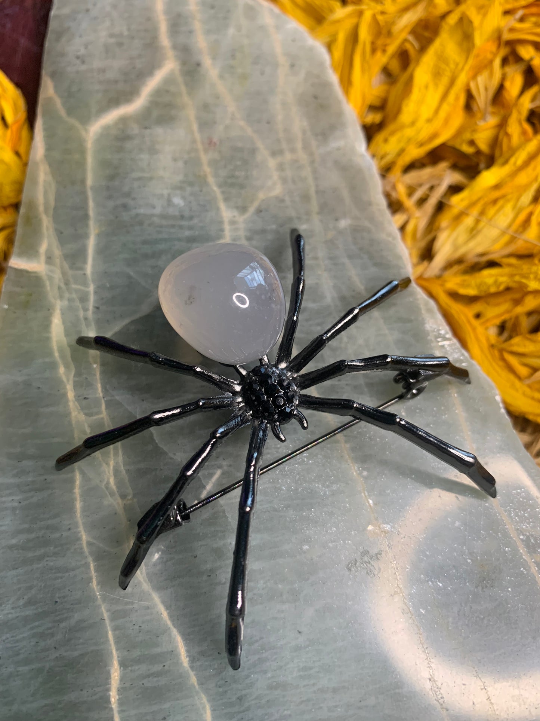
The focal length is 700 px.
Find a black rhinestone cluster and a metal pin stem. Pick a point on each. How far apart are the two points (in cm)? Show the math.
Black rhinestone cluster: pixel (271, 394), depth: about 10.5 cm
Metal pin stem: pixel (287, 457), depth: about 10.9 cm
Difference across the image: about 1.1 cm
Depth difference = 10.9 - 10.5 = 0.4 cm
Distance = sqrt(difference across the image^2 + depth difference^2) = sqrt(1.1^2 + 0.4^2) = 1.2 cm
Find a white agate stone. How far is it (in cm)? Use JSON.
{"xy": [225, 302], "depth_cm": 9.8}
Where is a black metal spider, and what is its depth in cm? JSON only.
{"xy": [265, 413], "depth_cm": 10.5}
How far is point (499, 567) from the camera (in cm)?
11.0
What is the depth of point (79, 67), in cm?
11.9
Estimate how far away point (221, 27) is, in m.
0.12
